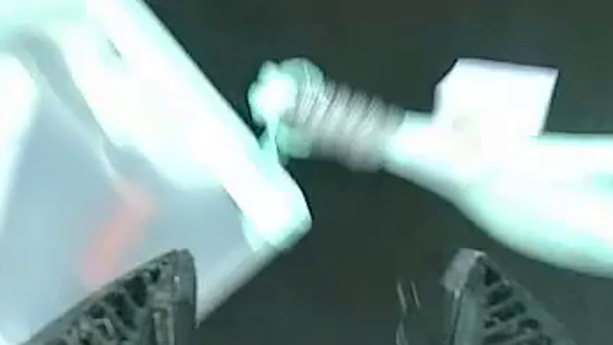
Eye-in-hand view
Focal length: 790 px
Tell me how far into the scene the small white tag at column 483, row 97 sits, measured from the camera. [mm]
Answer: It's roughly 267 millimeters from the lens.
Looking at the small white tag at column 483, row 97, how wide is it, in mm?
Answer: Probably around 23 millimeters.
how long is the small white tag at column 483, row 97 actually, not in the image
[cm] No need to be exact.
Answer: It's 4 centimeters long.
